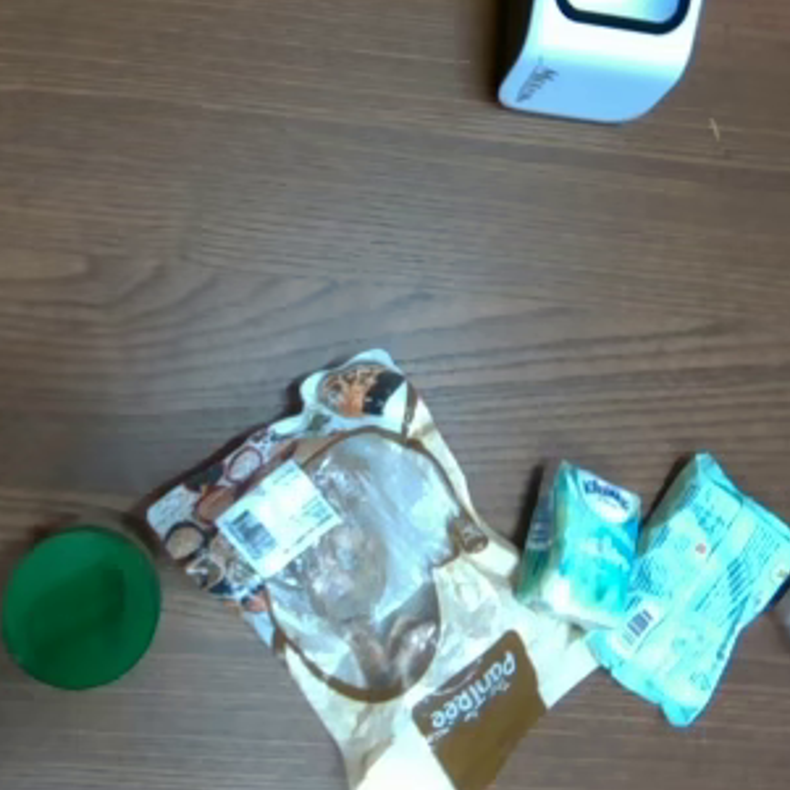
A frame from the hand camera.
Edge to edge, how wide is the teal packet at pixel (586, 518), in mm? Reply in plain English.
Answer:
The width across the teal packet at pixel (586, 518) works out to 53 millimetres.
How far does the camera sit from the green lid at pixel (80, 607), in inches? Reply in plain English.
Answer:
The range from the camera to the green lid at pixel (80, 607) is 14.0 inches.
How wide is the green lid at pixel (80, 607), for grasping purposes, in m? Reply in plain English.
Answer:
For the green lid at pixel (80, 607), the width is 0.063 metres.
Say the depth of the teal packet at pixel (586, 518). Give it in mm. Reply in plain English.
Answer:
Measured from the camera, the teal packet at pixel (586, 518) is 435 millimetres away.
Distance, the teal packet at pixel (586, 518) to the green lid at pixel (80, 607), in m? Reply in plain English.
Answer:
Going straight from the teal packet at pixel (586, 518) to the green lid at pixel (80, 607) covers 0.253 metres.
